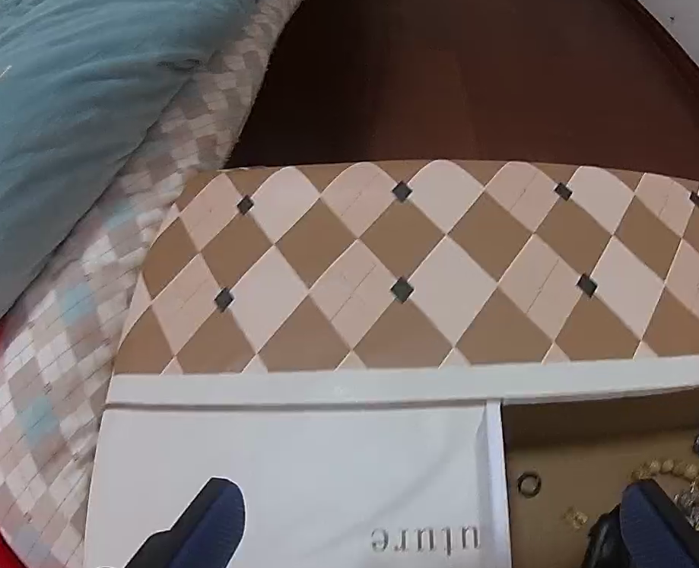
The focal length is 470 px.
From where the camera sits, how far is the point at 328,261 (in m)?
0.315

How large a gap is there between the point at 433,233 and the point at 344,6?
1583 millimetres

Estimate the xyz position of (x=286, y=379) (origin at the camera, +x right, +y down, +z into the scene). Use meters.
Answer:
(-0.038, 0.056, 0.273)

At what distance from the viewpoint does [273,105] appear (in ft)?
3.949

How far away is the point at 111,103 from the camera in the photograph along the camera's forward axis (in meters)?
0.326

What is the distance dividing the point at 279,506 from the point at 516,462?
0.432ft

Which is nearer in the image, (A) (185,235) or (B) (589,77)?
(A) (185,235)

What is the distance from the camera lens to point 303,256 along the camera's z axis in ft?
1.053

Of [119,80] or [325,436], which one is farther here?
[119,80]

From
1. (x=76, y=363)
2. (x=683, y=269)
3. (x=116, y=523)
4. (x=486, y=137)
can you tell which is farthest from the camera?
(x=486, y=137)

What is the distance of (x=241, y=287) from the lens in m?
0.316

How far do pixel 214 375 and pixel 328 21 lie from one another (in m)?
1.536

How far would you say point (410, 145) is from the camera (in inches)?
40.90

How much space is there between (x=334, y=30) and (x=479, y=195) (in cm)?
135.9

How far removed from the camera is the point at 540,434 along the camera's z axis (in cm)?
20.8

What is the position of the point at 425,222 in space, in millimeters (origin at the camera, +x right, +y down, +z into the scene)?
(52, -43, 321)

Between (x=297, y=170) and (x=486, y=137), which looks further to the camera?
(x=486, y=137)

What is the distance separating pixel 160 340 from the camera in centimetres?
30.4

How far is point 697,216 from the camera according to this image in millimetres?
292

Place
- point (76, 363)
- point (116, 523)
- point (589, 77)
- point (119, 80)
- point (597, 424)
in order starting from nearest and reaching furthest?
point (597, 424), point (116, 523), point (76, 363), point (119, 80), point (589, 77)

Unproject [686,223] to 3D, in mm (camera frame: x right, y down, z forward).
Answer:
(254, -56, 290)

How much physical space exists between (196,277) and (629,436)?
0.989 feet

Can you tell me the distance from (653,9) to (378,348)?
5.739 ft
